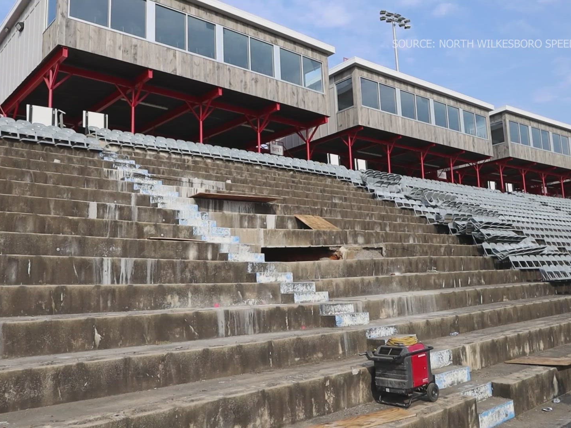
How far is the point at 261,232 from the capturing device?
7104mm

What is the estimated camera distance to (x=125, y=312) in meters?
4.08

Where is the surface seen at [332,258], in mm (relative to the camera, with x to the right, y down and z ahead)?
(753, 721, 7758)

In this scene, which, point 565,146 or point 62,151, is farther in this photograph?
point 565,146

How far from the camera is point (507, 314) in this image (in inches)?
278

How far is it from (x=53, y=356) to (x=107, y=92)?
48.5 feet

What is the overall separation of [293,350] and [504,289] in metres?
5.53

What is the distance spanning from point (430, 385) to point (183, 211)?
4336 millimetres

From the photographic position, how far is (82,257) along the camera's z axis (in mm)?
4344

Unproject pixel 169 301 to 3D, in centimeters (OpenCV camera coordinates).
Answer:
(-109, 83, 446)

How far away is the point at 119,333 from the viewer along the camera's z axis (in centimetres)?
359

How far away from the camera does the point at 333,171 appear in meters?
15.8

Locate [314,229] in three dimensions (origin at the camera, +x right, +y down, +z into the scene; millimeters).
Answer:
(473, 255, 8053)

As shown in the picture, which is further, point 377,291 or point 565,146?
point 565,146

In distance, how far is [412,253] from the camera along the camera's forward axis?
885 cm

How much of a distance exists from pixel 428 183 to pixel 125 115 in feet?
41.7

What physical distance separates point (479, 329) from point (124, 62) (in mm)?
11925

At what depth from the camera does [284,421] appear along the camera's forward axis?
3250 millimetres

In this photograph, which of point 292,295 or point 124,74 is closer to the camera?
point 292,295

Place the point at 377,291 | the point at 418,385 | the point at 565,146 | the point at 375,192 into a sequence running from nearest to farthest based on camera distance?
1. the point at 418,385
2. the point at 377,291
3. the point at 375,192
4. the point at 565,146

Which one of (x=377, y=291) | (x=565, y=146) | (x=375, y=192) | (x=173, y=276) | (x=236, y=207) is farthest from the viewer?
(x=565, y=146)

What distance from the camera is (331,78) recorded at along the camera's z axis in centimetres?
2291

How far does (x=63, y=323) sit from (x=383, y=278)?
466 cm
